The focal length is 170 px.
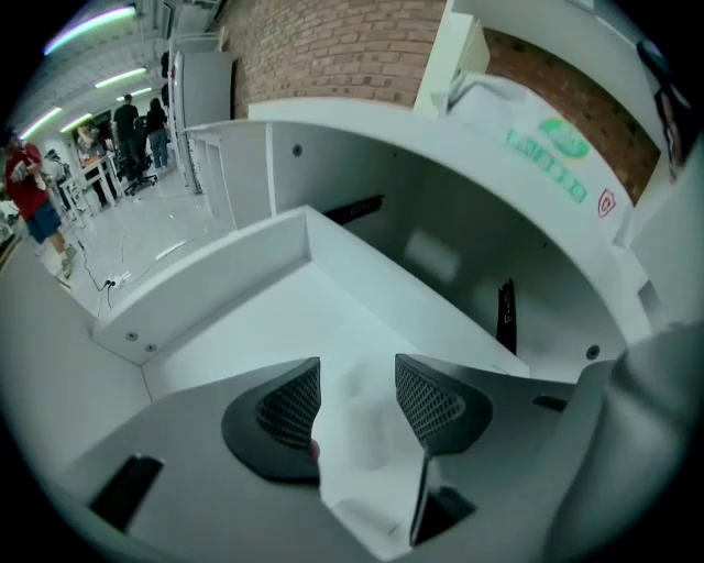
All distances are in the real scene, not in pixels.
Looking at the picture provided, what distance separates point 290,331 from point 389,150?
0.351 m

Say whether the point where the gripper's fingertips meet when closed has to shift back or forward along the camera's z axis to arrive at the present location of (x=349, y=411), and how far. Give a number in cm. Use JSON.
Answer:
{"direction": "forward", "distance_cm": 3.6}

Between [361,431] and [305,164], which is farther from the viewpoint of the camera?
[305,164]

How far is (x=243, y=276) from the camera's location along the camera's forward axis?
0.645 feet

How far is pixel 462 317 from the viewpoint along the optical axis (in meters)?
0.147

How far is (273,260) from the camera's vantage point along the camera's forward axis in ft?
0.721

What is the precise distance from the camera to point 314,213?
215mm

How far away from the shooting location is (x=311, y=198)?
23.0 cm

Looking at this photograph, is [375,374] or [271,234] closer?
[375,374]

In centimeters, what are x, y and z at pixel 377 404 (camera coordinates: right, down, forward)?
(2.7, 13.4, 15.3)

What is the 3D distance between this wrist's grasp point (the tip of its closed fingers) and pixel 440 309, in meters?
0.097

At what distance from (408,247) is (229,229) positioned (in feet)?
3.518

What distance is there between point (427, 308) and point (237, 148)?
0.737 meters

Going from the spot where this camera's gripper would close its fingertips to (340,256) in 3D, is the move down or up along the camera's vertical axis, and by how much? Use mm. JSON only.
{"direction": "up", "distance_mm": 83}

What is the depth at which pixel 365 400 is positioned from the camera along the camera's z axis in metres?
0.154

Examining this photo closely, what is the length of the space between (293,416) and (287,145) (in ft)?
0.808

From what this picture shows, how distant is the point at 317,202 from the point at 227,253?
0.149m

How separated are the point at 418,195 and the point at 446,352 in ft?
1.284

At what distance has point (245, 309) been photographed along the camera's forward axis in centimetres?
19.7

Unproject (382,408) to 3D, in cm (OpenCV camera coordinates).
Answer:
(3.2, 13.8, 15.0)

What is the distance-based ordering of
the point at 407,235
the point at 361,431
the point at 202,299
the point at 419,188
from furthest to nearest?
the point at 407,235 > the point at 419,188 > the point at 202,299 > the point at 361,431

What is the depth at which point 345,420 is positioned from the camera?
14.0cm

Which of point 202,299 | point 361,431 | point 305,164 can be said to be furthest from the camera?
point 305,164

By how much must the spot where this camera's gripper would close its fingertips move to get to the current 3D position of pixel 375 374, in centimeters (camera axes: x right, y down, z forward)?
(1.8, 5.4, 6.3)

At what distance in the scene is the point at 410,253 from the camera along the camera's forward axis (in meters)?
0.493

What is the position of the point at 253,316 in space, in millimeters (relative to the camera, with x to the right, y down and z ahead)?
(-128, 47, 194)

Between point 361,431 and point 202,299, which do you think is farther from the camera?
point 202,299
